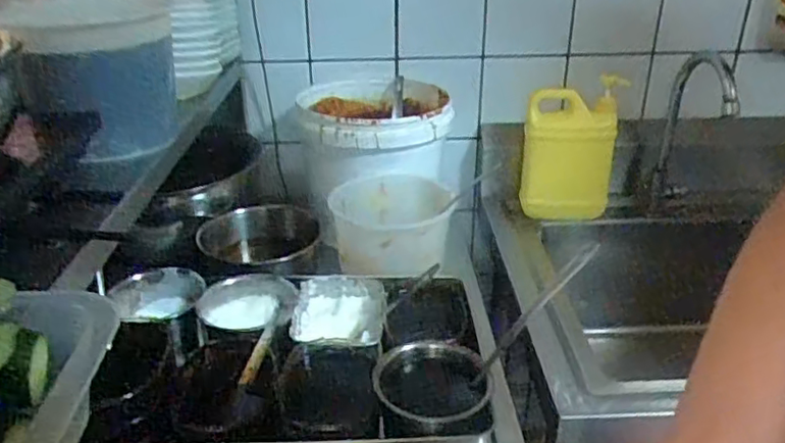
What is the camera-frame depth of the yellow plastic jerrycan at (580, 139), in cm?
106.5
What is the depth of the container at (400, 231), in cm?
89.5
